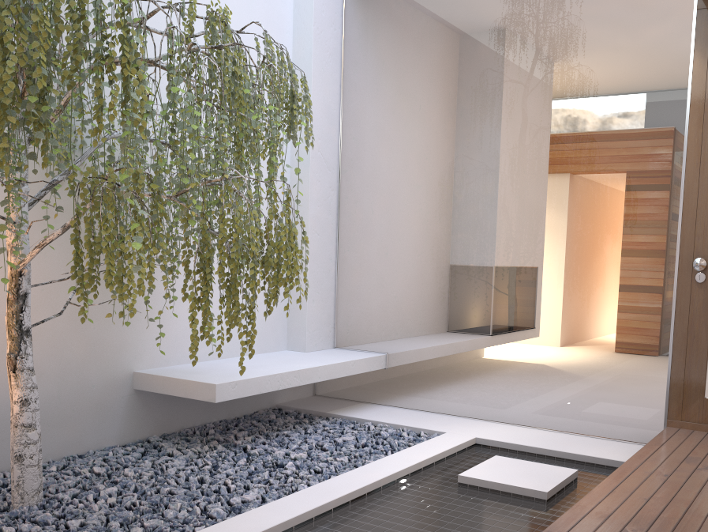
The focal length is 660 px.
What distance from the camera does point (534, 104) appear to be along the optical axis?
4195 millimetres

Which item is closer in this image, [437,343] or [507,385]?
[507,385]

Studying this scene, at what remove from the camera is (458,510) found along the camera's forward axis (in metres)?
2.93

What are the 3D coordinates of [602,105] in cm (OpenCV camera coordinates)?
(146, -99, 390)

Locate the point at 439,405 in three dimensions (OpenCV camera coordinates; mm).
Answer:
(591, 979, 4631)

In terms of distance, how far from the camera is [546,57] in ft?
13.6

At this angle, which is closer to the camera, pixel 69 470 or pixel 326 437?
pixel 69 470

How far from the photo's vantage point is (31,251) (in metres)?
3.21

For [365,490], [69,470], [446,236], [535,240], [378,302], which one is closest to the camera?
[365,490]

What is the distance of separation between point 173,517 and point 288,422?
164 cm

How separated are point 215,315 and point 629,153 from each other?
281 centimetres

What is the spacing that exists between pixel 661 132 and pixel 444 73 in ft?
5.26

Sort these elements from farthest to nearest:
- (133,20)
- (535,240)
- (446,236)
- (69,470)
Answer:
1. (446,236)
2. (535,240)
3. (69,470)
4. (133,20)

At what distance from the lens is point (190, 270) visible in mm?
2935

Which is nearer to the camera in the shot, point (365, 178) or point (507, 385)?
point (507, 385)

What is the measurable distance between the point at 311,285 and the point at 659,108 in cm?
268

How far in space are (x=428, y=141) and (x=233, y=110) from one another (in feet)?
5.95

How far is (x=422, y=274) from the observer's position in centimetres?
474

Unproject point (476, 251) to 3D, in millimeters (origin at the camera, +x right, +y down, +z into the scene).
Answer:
(800, -103, 4455)

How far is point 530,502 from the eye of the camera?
2.97m

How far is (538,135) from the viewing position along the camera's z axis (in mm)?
4174

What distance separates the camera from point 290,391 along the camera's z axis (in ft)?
17.0

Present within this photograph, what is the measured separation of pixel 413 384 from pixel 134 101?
2906 mm
